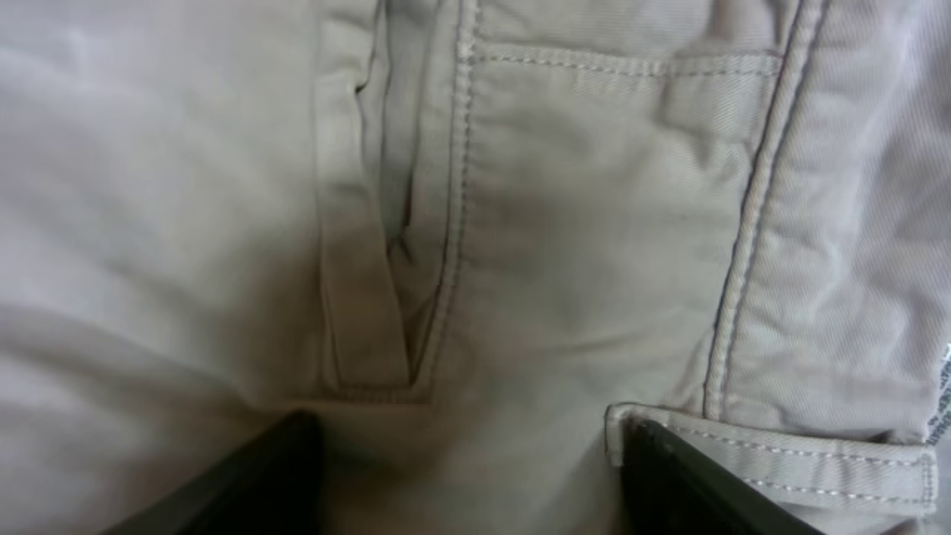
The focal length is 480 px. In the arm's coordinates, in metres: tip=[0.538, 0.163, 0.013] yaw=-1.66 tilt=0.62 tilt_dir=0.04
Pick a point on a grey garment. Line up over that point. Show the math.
Grey garment: pixel (453, 222)
Where the gripper would land: (471, 440)
Gap right in the picture ≈ -0.003 m
Gap up in the picture ≈ 0.043 m
Picture right, in the arm's axes = (cos(yaw), sin(yaw)) = (cos(-1.66), sin(-1.66)) = (-0.089, -0.996)
Picture up, in the arm's axes = (-sin(yaw), cos(yaw)) = (0.996, -0.089)
Move = gap right × picture right + gap up × picture up = -0.003 × (-0.089, -0.996) + 0.043 × (0.996, -0.089) = (0.043, -0.001) m
New position = tip + move = (0.538, 0.163) + (0.043, -0.001) = (0.581, 0.162) m
Distance to move = √(0.043² + (-0.001)²) = 0.043 m
Lined up before the move (within 0.02 m)? 0.043 ≥ 0.02, so no
